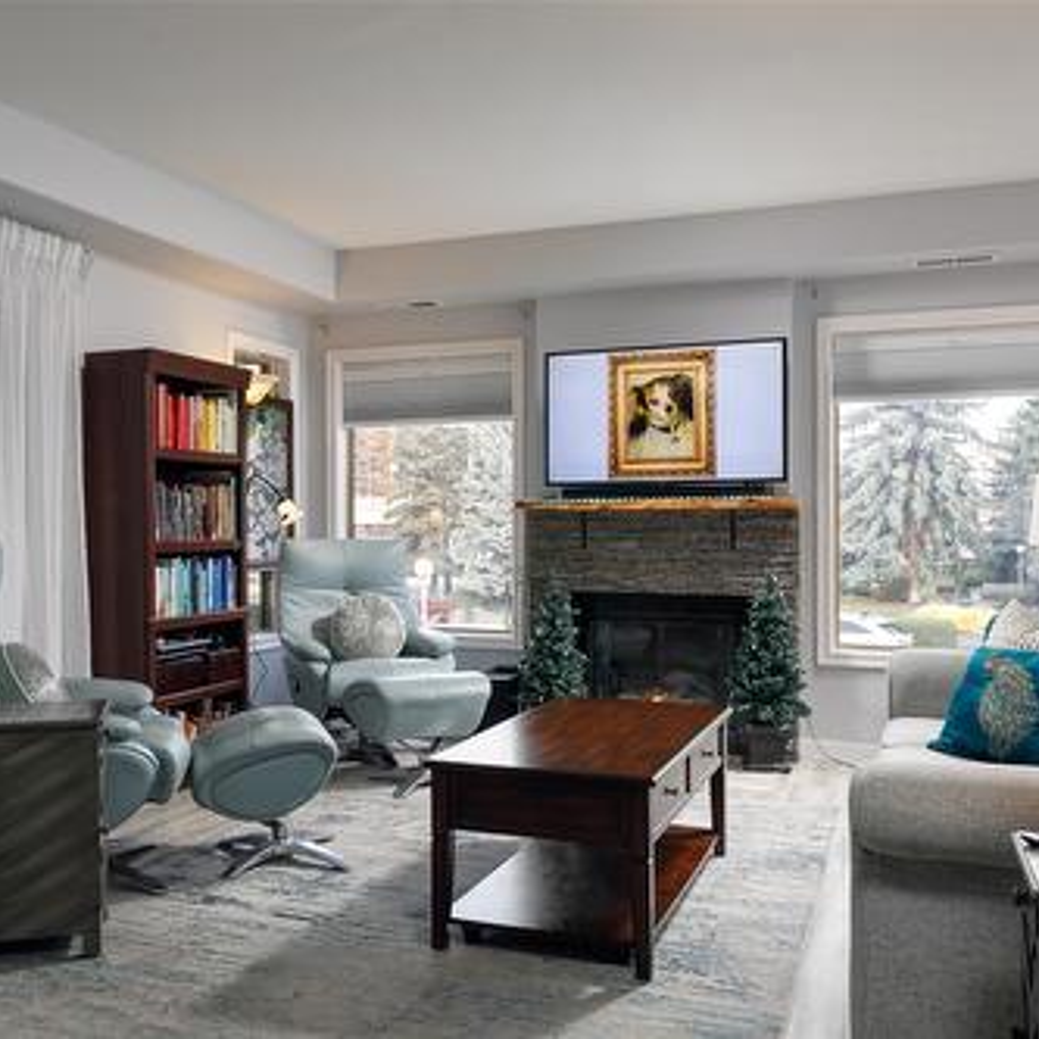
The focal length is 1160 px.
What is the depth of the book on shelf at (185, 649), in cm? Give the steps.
Edge pixels: (155, 650), (223, 645)
Physical size ≈ 31.1 cm
Size in pixels = √((223 − 155)² + (650 − 645)²) = 68 px
Distance from the camera = focal length × physical size / size in pixels = 1160 × 31.1 / 68 = 530.5 cm
